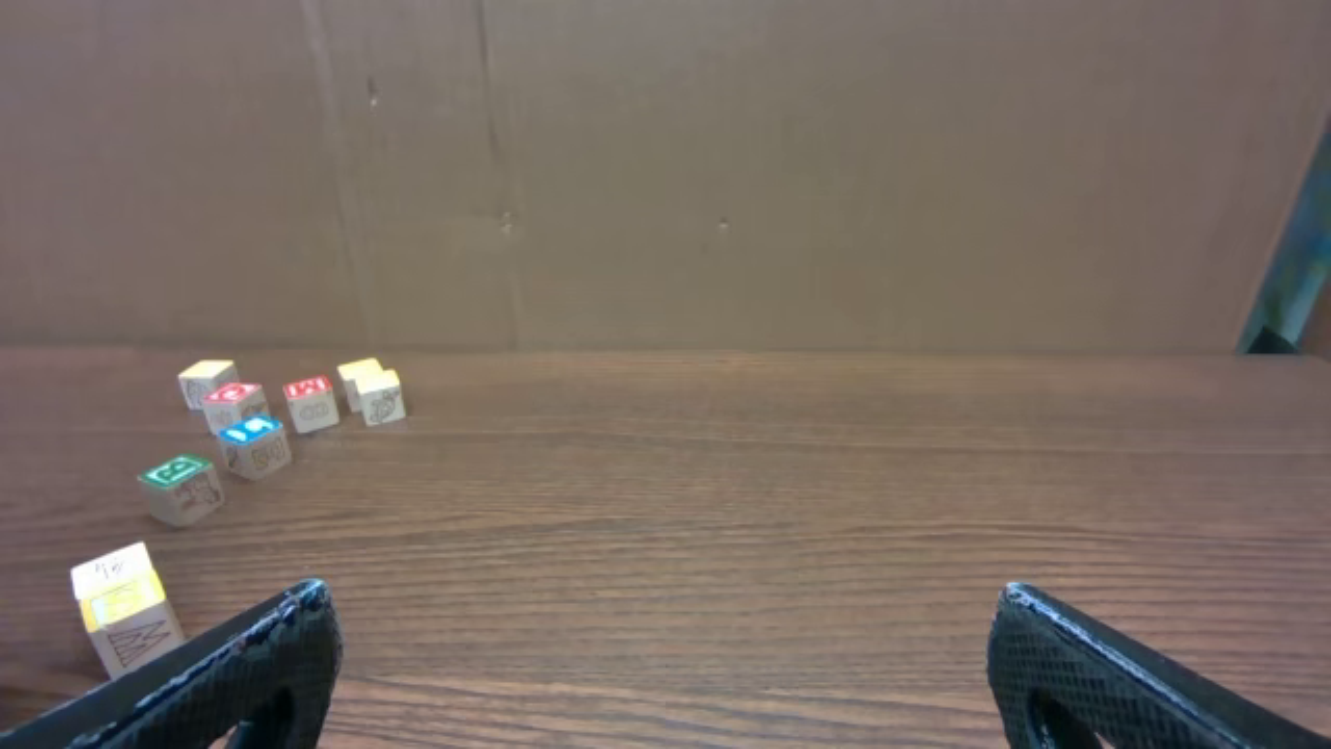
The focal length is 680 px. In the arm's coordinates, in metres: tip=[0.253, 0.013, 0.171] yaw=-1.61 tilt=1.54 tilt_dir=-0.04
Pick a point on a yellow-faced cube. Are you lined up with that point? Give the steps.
Yellow-faced cube: at (119, 604)
Where the gripper would land, going straight down: below the picture
Offset right in the picture ~ -0.253 m
Offset up in the picture ~ 0.156 m
Picture right, in the arm's axes = (cos(yaw), sin(yaw)) = (cos(-1.61), sin(-1.61)) = (-0.039, -0.999)
Picture up, in the arm's axes = (-sin(yaw), cos(yaw)) = (0.999, -0.039)
Move = offset right * picture right + offset up * picture up = -0.253 * (-0.039, -0.999) + 0.156 * (0.999, -0.039) = (0.166, 0.247) m
New position = tip + move = (0.253, 0.013) + (0.166, 0.247) = (0.419, 0.260) m
Length of the move = sqrt(0.166**2 + 0.247**2) = 0.298 m
Lined up (within 0.02 m)? 0.298 >= 0.02, so no
